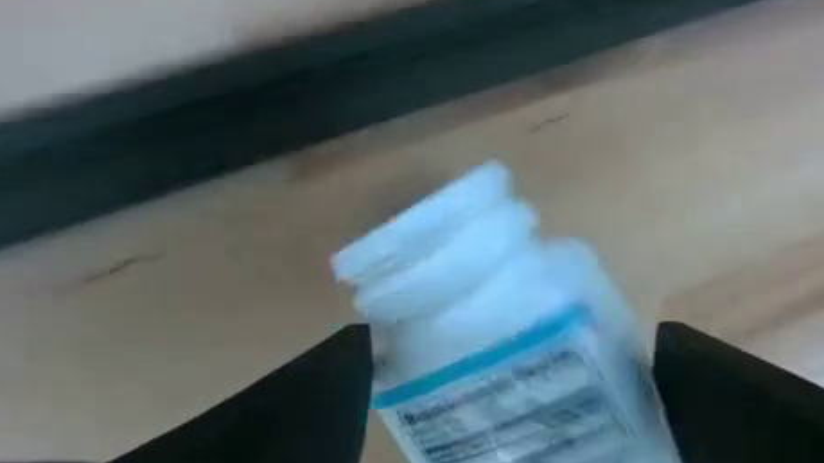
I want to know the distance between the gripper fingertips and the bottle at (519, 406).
About 10 mm.

